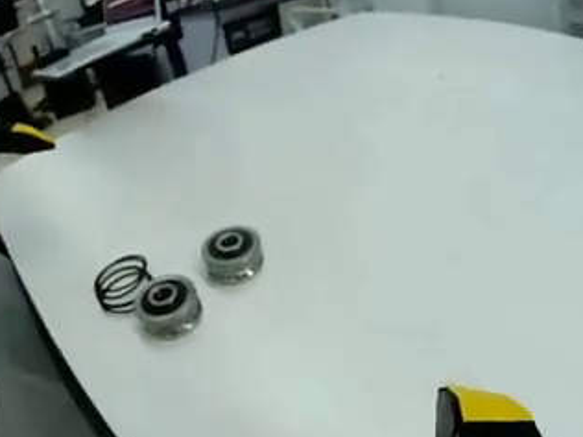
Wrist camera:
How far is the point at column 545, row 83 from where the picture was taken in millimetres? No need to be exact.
approximately 443 millimeters

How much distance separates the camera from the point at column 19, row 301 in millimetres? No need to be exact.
approximately 275 millimeters

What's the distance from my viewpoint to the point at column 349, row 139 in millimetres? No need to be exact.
approximately 388 millimeters

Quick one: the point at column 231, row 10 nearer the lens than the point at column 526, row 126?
no

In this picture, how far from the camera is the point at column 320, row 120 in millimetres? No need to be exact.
approximately 430 millimeters

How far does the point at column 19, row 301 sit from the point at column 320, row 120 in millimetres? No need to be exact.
approximately 360 millimeters

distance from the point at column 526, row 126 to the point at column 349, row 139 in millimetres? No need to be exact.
approximately 202 millimeters

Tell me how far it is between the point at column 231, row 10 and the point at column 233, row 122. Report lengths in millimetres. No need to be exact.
approximately 1598 millimeters

